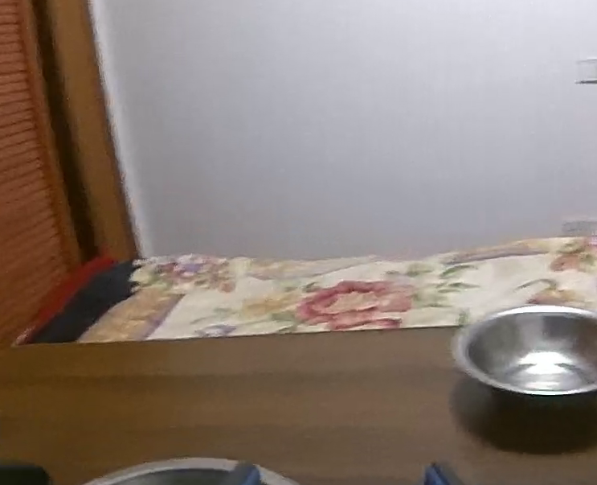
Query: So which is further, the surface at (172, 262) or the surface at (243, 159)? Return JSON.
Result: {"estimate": "surface at (243, 159)"}
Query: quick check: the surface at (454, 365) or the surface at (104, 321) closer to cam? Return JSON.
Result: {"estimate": "surface at (454, 365)"}
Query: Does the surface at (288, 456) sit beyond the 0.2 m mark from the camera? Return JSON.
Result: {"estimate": true}
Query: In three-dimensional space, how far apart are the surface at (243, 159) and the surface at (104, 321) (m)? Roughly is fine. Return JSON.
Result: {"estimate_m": 1.2}
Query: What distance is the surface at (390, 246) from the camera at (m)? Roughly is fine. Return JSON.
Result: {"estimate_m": 2.3}
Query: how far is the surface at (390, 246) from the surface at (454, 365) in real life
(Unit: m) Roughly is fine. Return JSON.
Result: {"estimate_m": 1.9}
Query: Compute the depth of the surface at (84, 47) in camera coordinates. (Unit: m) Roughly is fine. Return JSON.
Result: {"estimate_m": 2.3}
